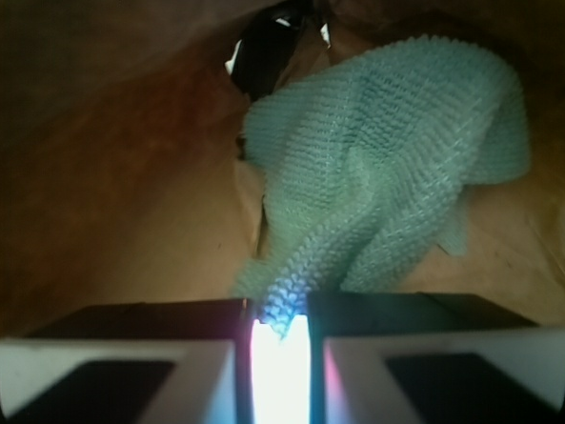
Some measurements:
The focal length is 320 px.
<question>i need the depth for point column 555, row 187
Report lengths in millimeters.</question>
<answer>97 mm.</answer>
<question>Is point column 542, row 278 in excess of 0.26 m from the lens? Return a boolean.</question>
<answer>false</answer>
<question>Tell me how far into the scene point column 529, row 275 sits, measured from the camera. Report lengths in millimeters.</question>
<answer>Looks like 108 mm.</answer>
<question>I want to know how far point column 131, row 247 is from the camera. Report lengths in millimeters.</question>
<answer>Point column 131, row 247 sits about 115 mm away.</answer>
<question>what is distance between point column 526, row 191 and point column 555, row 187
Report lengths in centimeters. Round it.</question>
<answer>I'd say 1 cm.</answer>
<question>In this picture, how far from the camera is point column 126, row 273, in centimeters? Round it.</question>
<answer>About 11 cm.</answer>
